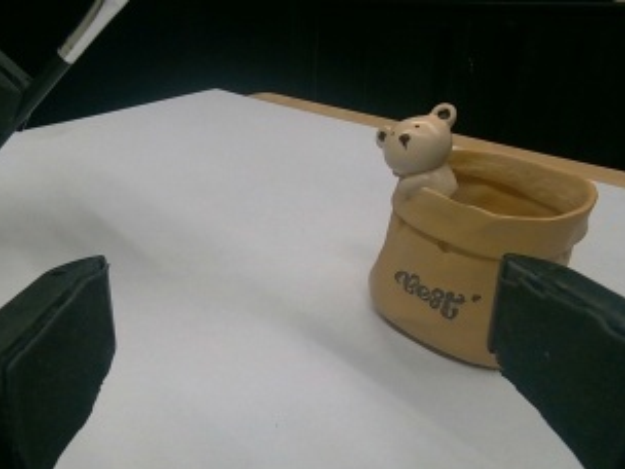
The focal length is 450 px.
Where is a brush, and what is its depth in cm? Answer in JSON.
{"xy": [33, 87], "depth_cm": 20.1}
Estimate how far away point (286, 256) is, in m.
0.291
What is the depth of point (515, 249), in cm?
16.8
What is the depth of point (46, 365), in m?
0.066
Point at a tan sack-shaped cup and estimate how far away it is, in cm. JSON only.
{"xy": [486, 264], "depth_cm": 17.6}
